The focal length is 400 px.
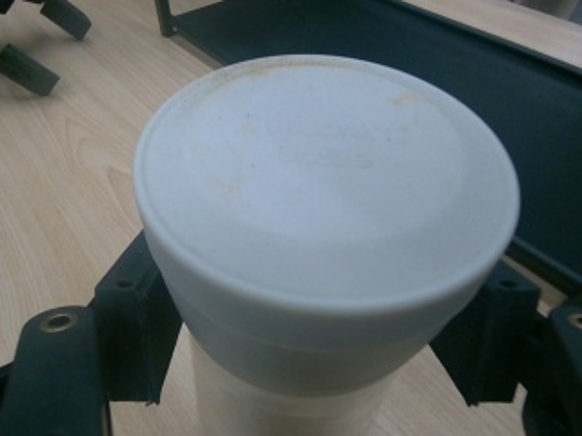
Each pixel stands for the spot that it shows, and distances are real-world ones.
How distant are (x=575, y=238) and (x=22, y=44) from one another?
0.462 meters

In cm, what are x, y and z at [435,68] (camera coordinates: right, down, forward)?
(11.9, -12.4, 33.4)

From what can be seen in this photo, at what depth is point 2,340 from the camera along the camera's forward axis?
176mm

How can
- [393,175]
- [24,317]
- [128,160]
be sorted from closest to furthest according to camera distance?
[393,175] < [24,317] < [128,160]

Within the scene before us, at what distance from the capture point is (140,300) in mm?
68

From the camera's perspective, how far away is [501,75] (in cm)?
33.1

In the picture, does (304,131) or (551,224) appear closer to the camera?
(304,131)

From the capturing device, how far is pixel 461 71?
33.3 cm

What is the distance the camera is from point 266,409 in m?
0.075

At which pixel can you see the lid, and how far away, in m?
(324, 171), 0.063 m

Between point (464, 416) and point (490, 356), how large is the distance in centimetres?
11.5

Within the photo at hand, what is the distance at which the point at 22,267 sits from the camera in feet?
0.663

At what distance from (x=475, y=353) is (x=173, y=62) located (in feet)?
1.125

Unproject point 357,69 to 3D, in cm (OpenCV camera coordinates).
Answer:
(1.3, -3.0, 8.1)

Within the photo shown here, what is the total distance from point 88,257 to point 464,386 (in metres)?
0.194

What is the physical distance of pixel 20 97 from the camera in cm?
30.1

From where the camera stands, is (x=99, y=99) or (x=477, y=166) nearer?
(x=477, y=166)

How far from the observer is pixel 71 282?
19.8 centimetres
